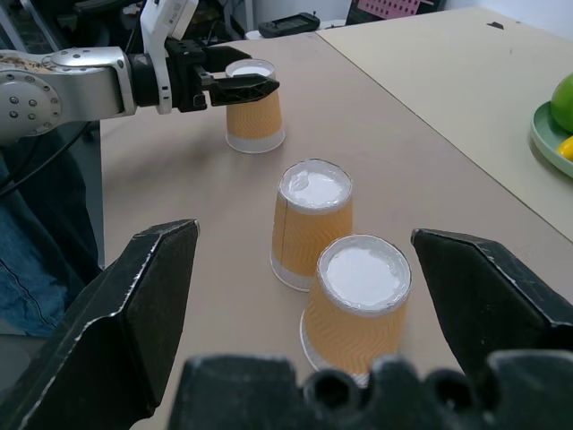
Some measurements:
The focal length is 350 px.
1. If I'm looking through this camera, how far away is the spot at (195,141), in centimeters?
42.9
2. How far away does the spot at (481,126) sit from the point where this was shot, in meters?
0.451
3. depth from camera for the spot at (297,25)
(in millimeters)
1178
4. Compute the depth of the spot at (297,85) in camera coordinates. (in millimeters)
536
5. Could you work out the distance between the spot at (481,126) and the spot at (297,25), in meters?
0.913
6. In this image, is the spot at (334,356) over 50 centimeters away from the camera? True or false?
False.
